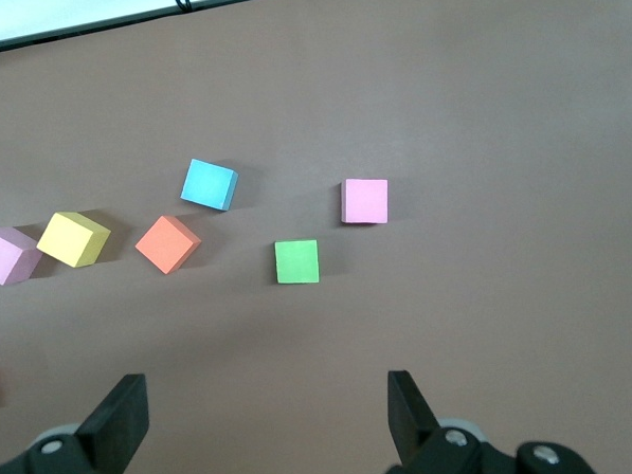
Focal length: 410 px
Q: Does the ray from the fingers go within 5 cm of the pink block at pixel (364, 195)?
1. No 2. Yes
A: 1
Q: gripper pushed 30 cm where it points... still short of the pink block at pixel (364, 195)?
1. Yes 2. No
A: 1
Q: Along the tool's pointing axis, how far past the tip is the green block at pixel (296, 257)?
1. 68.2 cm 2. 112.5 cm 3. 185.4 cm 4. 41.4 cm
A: 4
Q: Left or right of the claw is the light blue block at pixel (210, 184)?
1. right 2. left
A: 2
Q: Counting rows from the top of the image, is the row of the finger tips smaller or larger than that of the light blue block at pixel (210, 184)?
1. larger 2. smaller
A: 1
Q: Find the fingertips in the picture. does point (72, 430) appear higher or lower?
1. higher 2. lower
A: 2
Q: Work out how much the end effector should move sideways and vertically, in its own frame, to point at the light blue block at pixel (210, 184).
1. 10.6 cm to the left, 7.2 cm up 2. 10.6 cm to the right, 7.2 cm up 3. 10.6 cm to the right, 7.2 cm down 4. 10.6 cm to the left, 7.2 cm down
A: 1
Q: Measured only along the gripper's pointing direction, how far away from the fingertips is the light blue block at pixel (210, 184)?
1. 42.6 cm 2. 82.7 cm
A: 1
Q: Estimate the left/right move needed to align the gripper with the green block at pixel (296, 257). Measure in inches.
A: 0.7 in to the right
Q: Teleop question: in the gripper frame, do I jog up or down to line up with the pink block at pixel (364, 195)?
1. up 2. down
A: 1
